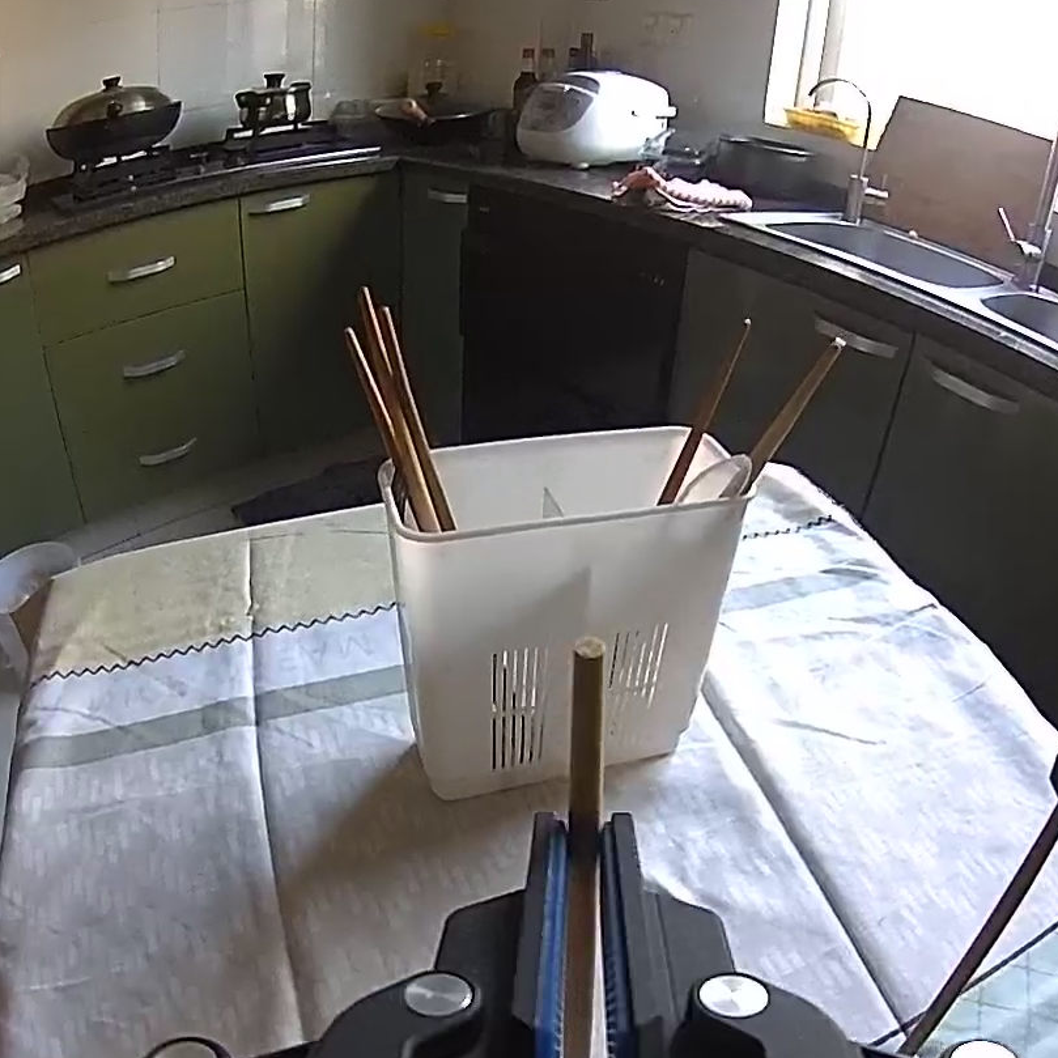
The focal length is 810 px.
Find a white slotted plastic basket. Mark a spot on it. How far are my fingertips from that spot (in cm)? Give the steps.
Where the fingertips would meet: pixel (577, 853), depth ≈ 13.1 cm
White slotted plastic basket: pixel (566, 544), depth ≈ 29.8 cm
Forward = object depth - fingertip depth = 29.8 - 13.1 = 16.7 cm
Right of the fingertips ≈ -0.4 cm
Down from the fingertips ≈ -7.1 cm
Total distance = sqrt(forward^2 + right^2 + down^2) = sqrt(16.7^2 + (-0.4)^2 + (-7.1)^2) = 18.2 cm
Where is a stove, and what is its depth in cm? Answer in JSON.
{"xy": [311, 143], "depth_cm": 161.7}
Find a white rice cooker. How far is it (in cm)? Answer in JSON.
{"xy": [581, 119], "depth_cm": 137.3}
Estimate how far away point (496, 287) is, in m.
1.525
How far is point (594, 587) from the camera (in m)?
0.317
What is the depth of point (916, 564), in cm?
107.4
